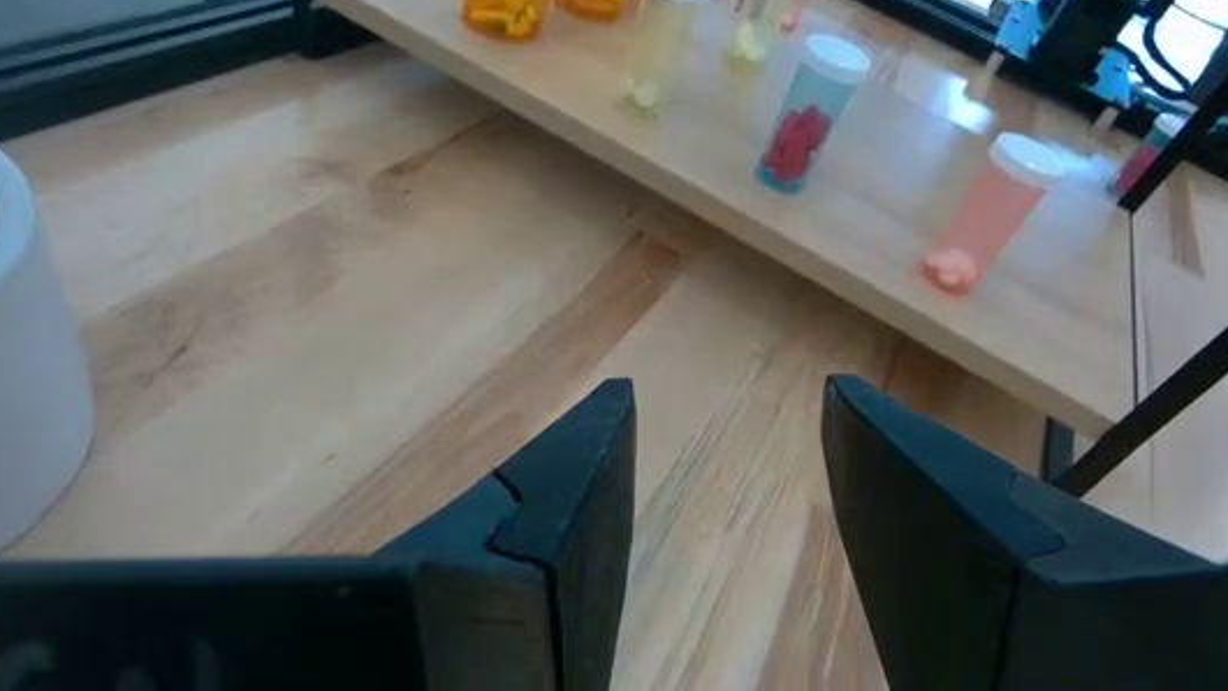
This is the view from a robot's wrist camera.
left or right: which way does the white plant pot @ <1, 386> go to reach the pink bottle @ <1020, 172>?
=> right
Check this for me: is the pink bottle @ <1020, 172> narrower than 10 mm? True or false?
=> False.
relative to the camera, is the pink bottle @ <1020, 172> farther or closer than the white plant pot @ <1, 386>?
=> farther
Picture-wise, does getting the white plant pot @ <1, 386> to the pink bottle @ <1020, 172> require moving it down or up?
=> up
